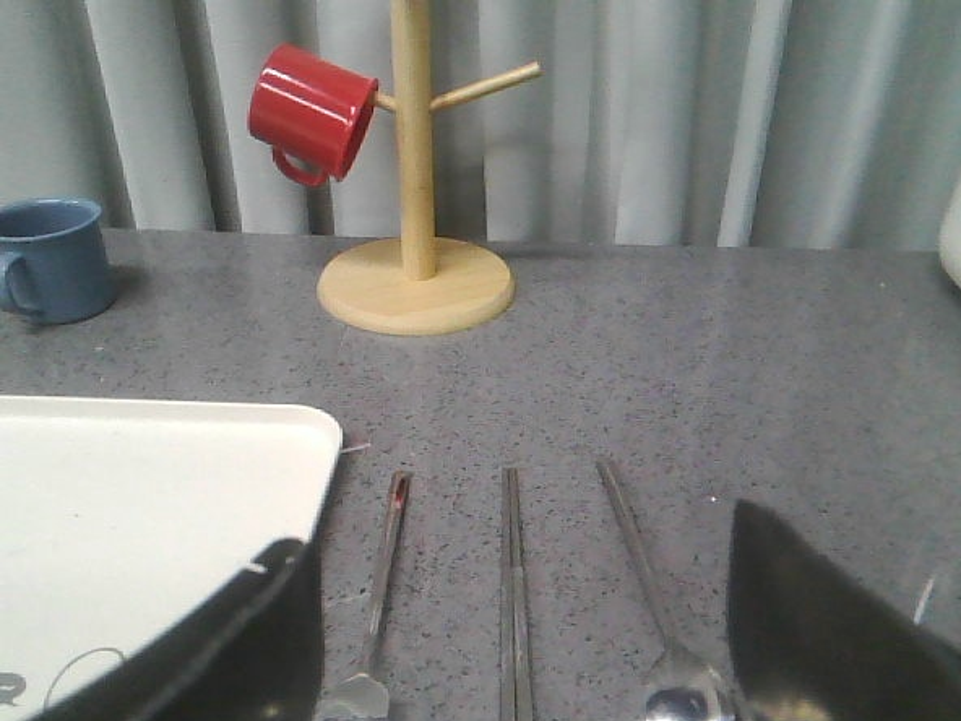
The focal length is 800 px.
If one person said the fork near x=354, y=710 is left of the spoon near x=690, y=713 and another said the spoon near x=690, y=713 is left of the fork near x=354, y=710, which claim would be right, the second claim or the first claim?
the first claim
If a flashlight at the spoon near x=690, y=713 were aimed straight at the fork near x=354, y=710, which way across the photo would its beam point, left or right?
left
